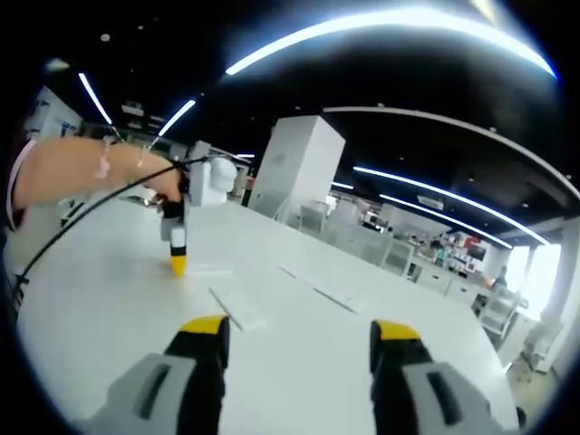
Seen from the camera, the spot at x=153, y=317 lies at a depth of 6.3 inches.
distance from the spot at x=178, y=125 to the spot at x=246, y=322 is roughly 241.2 inches
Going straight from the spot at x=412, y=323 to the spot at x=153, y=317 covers 19.8 inches.
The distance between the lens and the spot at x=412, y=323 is 14.0 inches.
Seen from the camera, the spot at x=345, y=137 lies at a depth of 143.7 inches.
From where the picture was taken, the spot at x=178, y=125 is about 162.9 inches away.
